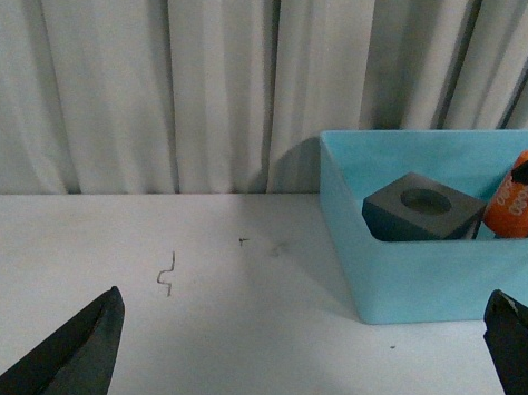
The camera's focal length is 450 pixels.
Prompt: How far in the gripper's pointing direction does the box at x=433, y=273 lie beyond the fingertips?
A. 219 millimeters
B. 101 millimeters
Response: A

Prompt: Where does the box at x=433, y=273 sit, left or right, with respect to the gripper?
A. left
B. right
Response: B

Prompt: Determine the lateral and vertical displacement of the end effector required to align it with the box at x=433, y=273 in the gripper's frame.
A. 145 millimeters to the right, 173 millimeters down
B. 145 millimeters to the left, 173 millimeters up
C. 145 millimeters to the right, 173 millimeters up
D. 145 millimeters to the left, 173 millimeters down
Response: A

